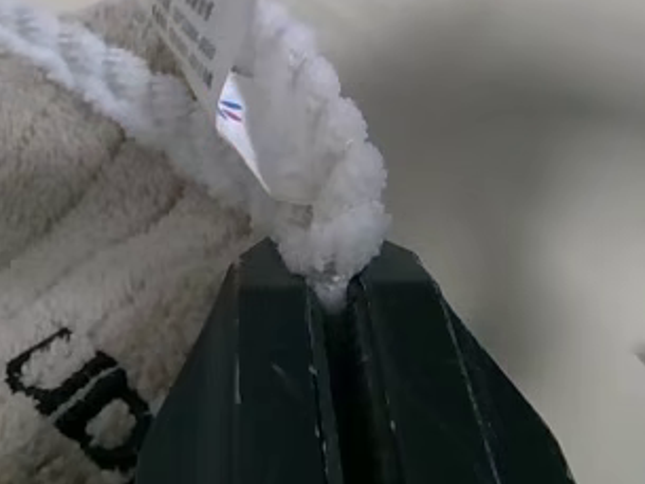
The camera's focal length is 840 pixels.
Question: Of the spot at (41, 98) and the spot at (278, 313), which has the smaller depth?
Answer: the spot at (278, 313)

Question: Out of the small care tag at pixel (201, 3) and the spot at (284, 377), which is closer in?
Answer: the spot at (284, 377)

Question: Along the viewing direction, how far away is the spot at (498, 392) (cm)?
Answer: 7.3 cm

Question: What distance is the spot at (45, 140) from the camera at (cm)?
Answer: 12.4 cm

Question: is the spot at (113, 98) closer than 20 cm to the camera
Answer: yes

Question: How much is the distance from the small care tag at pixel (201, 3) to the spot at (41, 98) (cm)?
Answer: 3.6 cm

